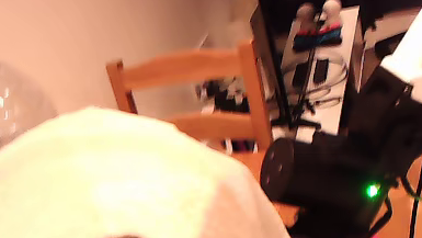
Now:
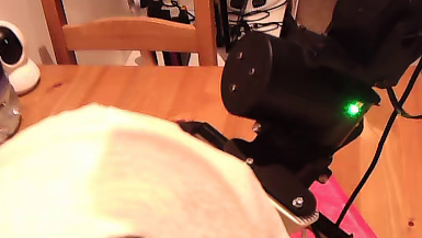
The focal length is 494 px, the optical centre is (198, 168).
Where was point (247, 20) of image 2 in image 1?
[308, 98]
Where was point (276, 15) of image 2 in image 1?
[338, 91]
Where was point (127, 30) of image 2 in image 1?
[192, 125]
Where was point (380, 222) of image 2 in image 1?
out of view
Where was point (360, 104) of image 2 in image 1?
[377, 189]
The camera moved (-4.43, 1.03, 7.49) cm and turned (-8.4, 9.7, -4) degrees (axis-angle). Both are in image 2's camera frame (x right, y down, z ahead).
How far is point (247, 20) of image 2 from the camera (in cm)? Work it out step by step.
Match in image 1: (308, 98)
Lens distortion: small
With the camera's turn undone = (308, 98) rotated by (8.4, -9.7, 4) degrees = (232, 30)
Disparity in x = 232 - 247 = -15 px
Pixels from centre = 232 - 198 = 34 px
Depth = (focal length × move right - pixels from centre × move ahead) / disparity = (494 × (-4.43) - 34 × 7.49) / (-15) = (-2188.42 - 254.66) / (-15) = -2443.08 / (-15) = 162.9 cm
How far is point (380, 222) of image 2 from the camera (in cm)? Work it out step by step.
Match in image 1: out of view, so can't triangulate
Depth by eye ≈ 55.9 cm
